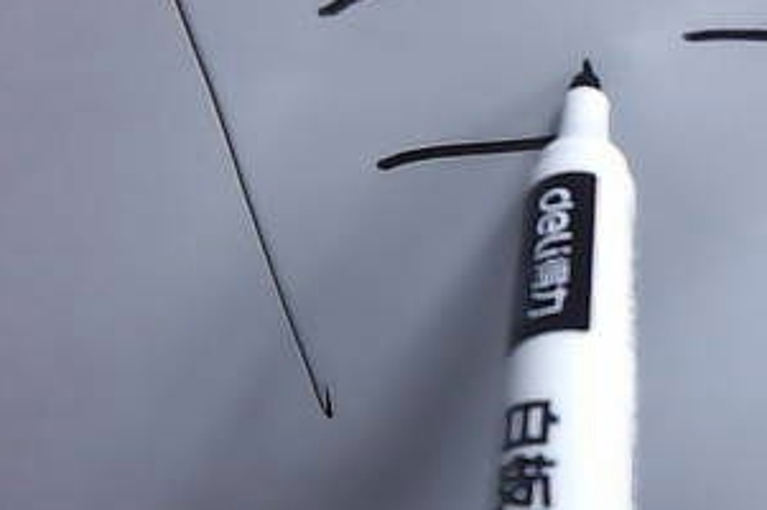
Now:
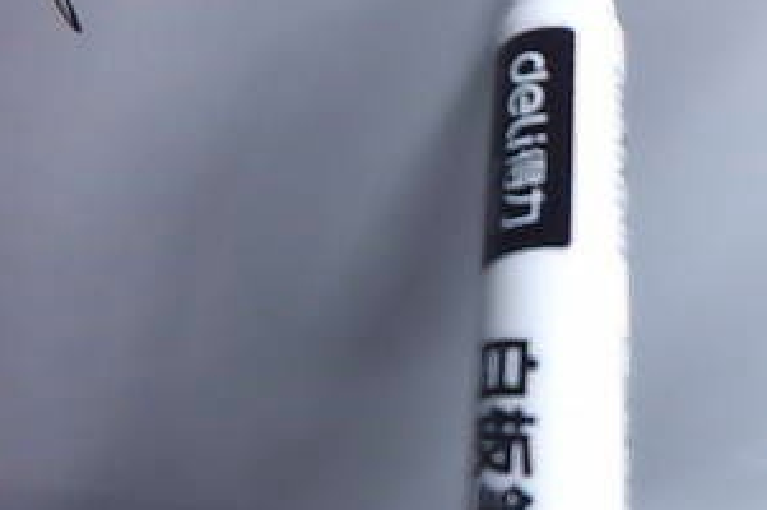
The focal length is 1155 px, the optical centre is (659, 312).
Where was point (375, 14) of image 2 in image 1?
hidden
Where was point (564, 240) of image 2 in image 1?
moved
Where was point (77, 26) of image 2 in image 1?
[331, 412]
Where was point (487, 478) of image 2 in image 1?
on the gripper
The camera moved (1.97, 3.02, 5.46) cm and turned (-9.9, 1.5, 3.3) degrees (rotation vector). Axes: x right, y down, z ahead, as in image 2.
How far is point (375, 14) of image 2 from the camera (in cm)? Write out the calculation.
Match in image 1: hidden, so can't triangulate
Depth by eye ≈ 17.5 cm
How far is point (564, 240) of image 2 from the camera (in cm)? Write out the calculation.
Match in image 1: it moved, so can't triangulate
Depth by eye ≈ 11.5 cm
